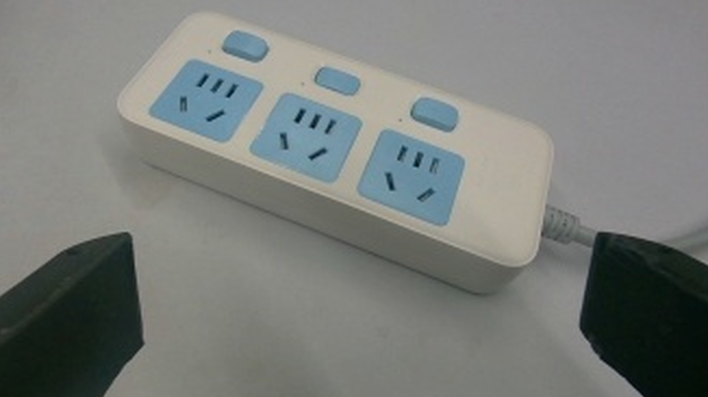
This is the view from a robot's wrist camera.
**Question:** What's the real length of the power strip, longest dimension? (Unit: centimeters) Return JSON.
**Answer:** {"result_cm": 16.4}

